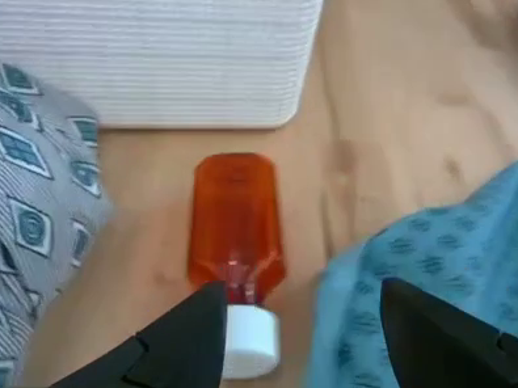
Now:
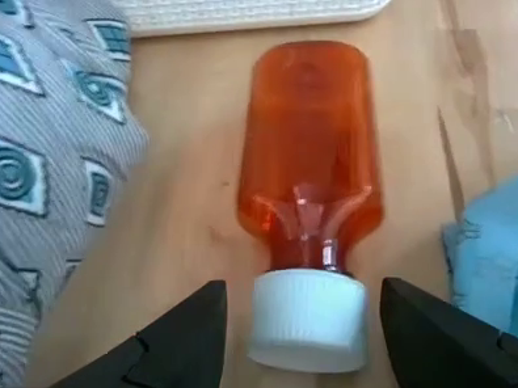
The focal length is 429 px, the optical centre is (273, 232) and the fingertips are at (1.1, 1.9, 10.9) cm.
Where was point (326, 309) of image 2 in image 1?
[252, 329]
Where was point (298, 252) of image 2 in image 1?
[230, 295]
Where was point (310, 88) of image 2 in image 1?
[236, 186]
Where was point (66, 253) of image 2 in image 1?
[56, 284]
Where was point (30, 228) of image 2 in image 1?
[40, 264]
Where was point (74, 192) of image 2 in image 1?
[66, 242]
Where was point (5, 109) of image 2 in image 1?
[31, 188]
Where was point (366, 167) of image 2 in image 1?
[273, 239]
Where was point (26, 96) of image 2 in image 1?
[43, 179]
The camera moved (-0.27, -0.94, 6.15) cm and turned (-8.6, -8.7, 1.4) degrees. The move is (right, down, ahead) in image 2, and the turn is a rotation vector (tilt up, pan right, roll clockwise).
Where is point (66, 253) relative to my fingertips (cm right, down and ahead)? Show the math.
Match in image 1: (56, 284)
Lens distortion: small
With the camera's turn undone = (56, 284) rotated by (8.6, 8.7, -1.4) degrees = (134, 222)
Disparity in x = 134 - 66 = 68 px
Pixels from centre = 134 - 273 = -139 px
Depth = (focal length × move right - pixels from centre × move ahead) / disparity = (429 × (-0.27) - (-139) × 6.15) / 68 = (-115.83 - (-854.85)) / 68 = 739.02 / 68 = 10.9 cm
Right of the camera = (x - centre x) × depth / focal length = (66 - 273) × 10.9 / 429 = -5.3 cm
Down from the camera = (y - centre y) × depth / focal length = (253 - 232) × 10.9 / 429 = 0.5 cm
From the fingertips = (right, down, depth) - fingertips = (-5.3, 0.5, 10.9) - (1.1, 1.9, 10.9) = (-6.4, -1.4, 0.0) cm
Between the fingers? no
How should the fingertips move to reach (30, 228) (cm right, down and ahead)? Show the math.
Match in image 1: (40, 264)
Lens distortion: small
With the camera's turn undone = (40, 264) rotated by (8.6, 8.7, -1.4) degrees = (119, 204)
Disparity in x = 119 - 30 = 89 px
Pixels from centre = 119 - 273 = -154 px
Depth = (focal length × move right - pixels from centre × move ahead) / disparity = (429 × (-0.27) - (-154) × 6.15) / 89 = (-115.83 - (-947.1)) / 89 = 831.27 / 89 = 9.3 cm
Right of the camera = (x - centre x) × depth / focal length = (30 - 273) × 9.3 / 429 = -5.3 cm
Down from the camera = (y - centre y) × depth / focal length = (228 - 232) × 9.3 / 429 = -0.1 cm
From the fingertips = (right, down, depth) - fingertips = (-5.3, -0.1, 9.3) - (1.1, 1.9, 10.9) = (-6.4, -2.0, -1.6) cm
Between the fingers? no
